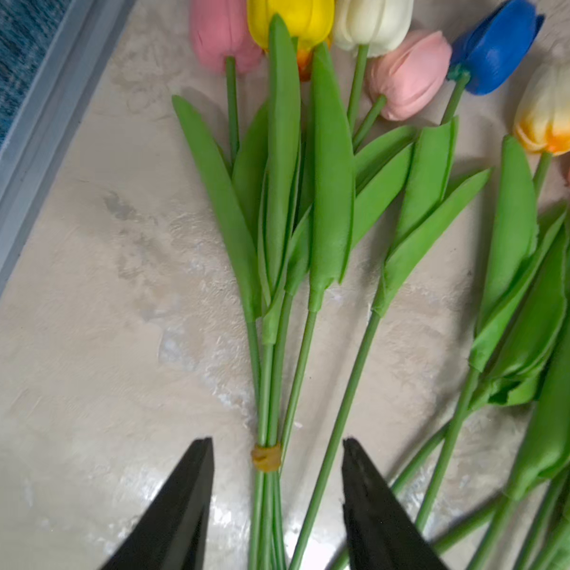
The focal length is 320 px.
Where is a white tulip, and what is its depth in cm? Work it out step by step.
Location: (370, 22)
Edges: (334, 28), (408, 28)
Apparent size = 408 − 334 = 74 px
Actual size ≈ 3.3 cm
Depth = focal length × actual size / apparent size = 320 × 3.3 / 74 = 14.3 cm
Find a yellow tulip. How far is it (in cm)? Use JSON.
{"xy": [556, 109], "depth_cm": 16.2}
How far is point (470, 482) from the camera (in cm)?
18.2
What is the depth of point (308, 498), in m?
0.176
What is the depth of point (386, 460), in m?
0.179
